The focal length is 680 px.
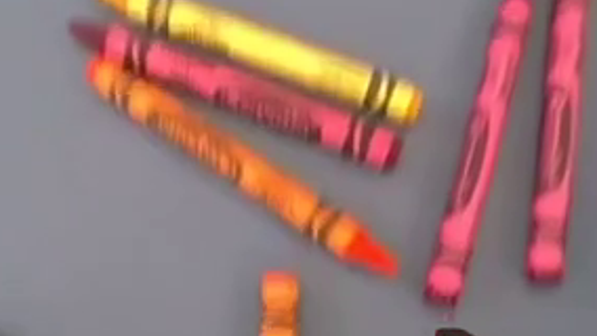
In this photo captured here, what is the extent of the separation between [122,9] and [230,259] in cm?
7.1

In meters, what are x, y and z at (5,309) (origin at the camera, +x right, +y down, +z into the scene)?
(-0.073, 0.035, 0.164)

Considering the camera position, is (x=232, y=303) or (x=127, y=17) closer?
(x=232, y=303)

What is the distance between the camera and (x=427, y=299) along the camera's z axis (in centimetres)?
16.0

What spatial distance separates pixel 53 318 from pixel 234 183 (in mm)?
56

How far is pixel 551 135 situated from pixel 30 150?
0.13 m

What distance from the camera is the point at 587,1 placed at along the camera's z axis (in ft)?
0.61

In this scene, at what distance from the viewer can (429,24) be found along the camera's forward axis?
0.18m

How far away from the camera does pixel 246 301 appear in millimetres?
164

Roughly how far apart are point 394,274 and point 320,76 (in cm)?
5.2

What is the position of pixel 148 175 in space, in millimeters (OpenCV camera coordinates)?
(-38, 2, 173)

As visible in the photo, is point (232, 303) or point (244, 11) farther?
point (244, 11)

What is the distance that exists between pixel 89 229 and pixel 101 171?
0.61 inches

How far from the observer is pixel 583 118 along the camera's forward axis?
0.581 ft

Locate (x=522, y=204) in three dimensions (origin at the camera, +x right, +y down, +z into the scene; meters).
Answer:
(0.055, 0.009, 0.171)

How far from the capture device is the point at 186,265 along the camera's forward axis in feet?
0.55

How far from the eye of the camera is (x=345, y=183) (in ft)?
0.56

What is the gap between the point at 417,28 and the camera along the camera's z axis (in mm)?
185

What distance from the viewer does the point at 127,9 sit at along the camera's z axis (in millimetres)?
181
